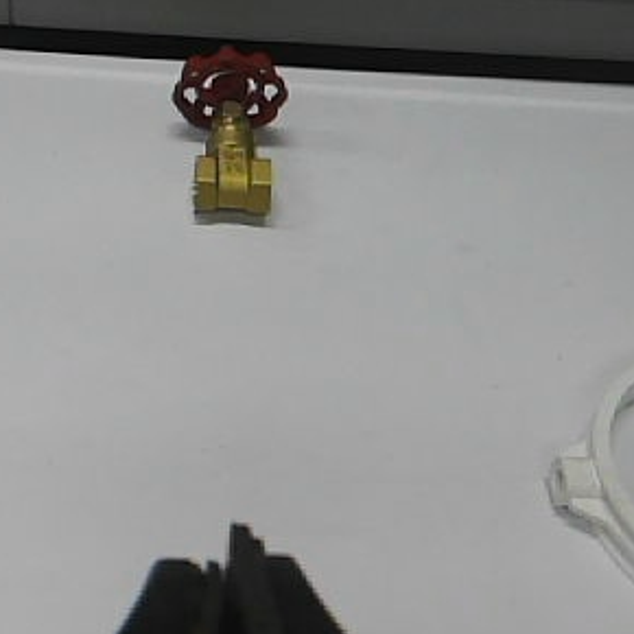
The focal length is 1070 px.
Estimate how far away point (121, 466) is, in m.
0.387
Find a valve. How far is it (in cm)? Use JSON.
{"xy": [230, 92], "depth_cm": 49.5}
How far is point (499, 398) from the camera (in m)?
0.425
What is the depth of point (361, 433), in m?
0.407
